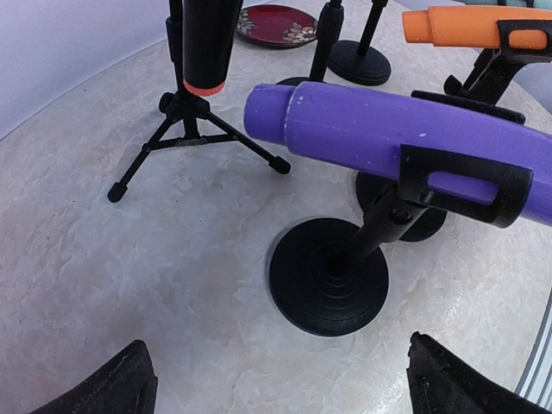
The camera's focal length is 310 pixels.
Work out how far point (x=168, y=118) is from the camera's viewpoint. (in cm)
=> Roughly 26.9 centimeters.
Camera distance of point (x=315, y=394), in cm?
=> Roughly 22.3 centimeters.
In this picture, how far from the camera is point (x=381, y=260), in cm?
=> Roughly 27.7 centimeters.
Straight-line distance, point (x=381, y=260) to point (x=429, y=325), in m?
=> Roughly 0.085 meters.
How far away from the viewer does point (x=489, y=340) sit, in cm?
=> Roughly 25.4 centimeters.
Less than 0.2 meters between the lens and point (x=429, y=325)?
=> No.
